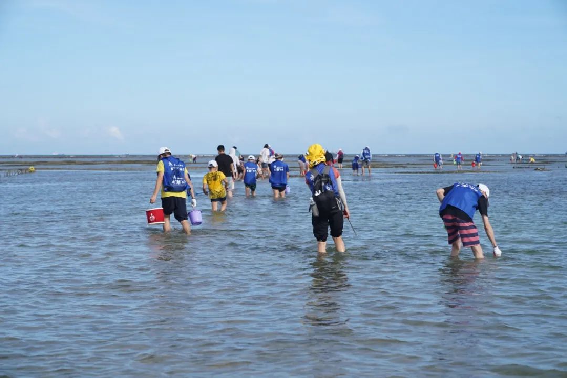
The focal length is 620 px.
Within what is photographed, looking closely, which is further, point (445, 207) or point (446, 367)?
point (445, 207)

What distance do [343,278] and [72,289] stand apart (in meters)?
3.63

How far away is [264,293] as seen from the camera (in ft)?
25.9

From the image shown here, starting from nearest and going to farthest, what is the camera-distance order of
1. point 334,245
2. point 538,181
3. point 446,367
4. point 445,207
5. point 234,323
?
1. point 446,367
2. point 234,323
3. point 445,207
4. point 334,245
5. point 538,181

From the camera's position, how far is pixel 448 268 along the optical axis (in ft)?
30.7

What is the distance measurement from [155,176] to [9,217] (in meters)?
30.0

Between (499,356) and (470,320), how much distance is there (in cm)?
108

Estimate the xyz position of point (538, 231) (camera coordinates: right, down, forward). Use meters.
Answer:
(5.51, 0.93, 13.48)

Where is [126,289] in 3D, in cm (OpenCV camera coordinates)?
(-204, 131, 812)

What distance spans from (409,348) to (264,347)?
4.35 feet

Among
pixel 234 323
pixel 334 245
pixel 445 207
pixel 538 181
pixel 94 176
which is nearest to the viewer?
pixel 234 323

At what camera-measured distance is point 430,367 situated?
5203mm

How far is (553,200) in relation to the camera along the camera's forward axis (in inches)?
876

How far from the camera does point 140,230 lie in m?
14.2

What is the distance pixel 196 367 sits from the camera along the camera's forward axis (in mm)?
5258

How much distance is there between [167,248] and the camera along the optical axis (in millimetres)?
11508

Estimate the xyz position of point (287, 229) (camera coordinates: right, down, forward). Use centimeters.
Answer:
(9, 94, 1427)

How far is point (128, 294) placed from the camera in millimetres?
7805

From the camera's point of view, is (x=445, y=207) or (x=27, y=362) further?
(x=445, y=207)

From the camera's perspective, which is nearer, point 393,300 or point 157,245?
point 393,300

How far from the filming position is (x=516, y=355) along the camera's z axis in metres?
5.50

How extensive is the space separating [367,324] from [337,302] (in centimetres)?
94

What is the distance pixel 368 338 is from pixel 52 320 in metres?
3.37
